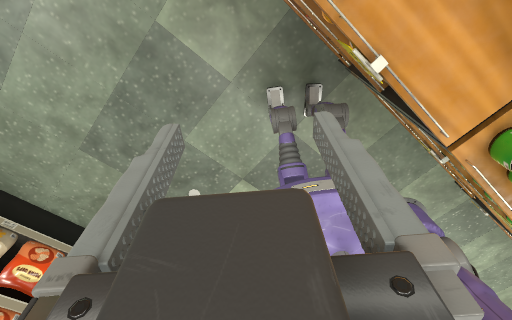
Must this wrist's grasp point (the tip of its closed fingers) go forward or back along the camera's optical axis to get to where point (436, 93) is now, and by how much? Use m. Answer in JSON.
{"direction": "forward", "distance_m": 0.398}

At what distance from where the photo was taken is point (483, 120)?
60.2 cm

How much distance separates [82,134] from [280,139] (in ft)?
3.865

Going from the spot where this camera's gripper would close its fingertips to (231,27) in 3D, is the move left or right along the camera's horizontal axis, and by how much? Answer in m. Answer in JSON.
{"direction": "left", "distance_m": 0.108}

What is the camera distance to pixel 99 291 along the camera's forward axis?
0.060 m

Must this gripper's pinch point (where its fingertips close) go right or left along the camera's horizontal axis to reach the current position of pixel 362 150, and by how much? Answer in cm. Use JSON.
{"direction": "right", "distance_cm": 5.3}

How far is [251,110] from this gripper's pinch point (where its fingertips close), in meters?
1.315

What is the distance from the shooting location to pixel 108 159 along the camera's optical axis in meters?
1.598

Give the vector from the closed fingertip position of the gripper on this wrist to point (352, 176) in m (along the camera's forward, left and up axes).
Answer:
(-0.062, -0.043, -0.025)

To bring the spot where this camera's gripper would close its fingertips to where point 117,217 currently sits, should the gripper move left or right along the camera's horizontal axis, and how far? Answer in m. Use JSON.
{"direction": "left", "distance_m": 0.043}

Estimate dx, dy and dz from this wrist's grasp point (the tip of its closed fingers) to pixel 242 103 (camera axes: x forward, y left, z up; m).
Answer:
(1.269, 0.067, 0.282)

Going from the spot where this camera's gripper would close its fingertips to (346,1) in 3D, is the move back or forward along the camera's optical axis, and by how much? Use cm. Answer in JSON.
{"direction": "forward", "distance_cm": 30.4}

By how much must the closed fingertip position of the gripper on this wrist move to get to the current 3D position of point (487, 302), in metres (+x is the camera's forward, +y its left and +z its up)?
(0.285, -0.394, -0.258)

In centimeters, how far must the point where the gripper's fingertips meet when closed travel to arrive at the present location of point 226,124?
135.2

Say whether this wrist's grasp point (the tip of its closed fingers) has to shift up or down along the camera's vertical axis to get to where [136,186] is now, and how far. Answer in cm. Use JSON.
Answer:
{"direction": "down", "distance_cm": 2.9}

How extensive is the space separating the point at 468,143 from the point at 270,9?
959 millimetres

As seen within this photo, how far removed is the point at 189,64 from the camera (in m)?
1.323

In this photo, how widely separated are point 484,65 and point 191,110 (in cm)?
121.7

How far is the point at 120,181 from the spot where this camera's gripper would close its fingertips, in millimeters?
80

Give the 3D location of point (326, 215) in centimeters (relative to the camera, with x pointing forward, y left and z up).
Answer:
(74.6, -19.5, -15.4)
